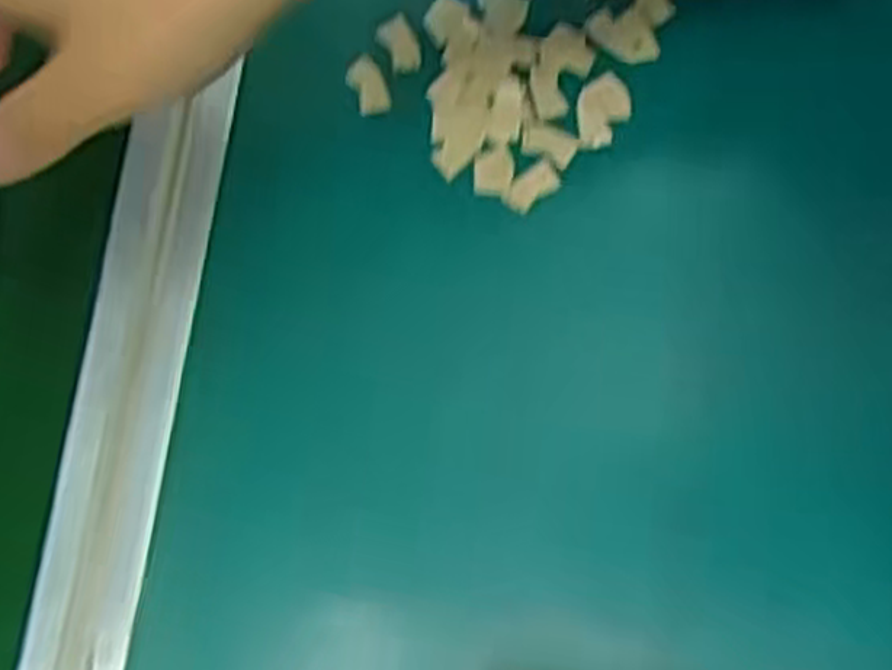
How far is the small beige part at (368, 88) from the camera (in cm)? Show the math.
Edge pixels: (357, 57), (383, 113)
Actual span ≈ 2.2 cm
Span in pixels = √((383 - 357)² + (113 - 57)²) = 62 px
Focal length ≈ 1130 px
Depth = focal length × actual span / span in pixels = 1130 × 2.2 / 62 = 40.1 cm
